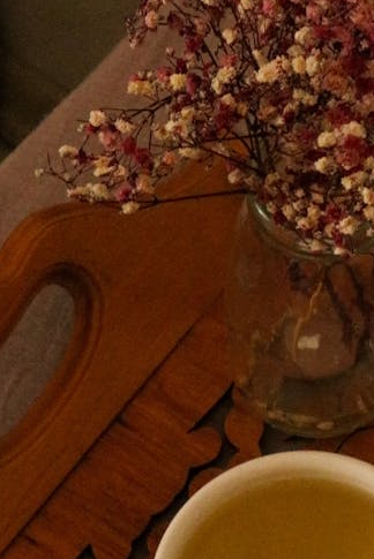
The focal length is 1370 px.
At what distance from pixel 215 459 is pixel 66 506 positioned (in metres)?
0.08

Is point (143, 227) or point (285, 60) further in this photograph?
point (143, 227)

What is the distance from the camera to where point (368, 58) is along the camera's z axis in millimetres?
505

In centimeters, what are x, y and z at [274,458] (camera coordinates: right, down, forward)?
(4, 8, 60)

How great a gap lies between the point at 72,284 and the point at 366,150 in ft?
0.80

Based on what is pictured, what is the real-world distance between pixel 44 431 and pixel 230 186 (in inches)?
6.5

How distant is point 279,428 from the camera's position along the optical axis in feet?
2.36

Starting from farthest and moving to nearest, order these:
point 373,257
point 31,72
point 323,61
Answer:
point 31,72 > point 373,257 > point 323,61

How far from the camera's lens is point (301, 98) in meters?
0.53

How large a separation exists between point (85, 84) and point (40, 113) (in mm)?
548

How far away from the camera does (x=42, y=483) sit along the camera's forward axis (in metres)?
0.69

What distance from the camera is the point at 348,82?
0.50 m

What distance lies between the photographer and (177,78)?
1.76 ft

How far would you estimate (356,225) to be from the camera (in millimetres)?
546

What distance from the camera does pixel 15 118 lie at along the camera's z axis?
1.54 meters

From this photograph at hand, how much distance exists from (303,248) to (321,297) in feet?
0.19

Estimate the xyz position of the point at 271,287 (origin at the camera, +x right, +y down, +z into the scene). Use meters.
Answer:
(0.04, 0.00, 0.67)

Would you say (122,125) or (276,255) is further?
(276,255)

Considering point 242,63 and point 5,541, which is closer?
point 242,63

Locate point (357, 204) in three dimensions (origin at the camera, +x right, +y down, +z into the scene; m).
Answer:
(0.07, -0.03, 0.56)

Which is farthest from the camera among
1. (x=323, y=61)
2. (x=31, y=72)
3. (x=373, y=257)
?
(x=31, y=72)

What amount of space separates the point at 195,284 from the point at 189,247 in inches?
0.9

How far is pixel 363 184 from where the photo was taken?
0.54 m
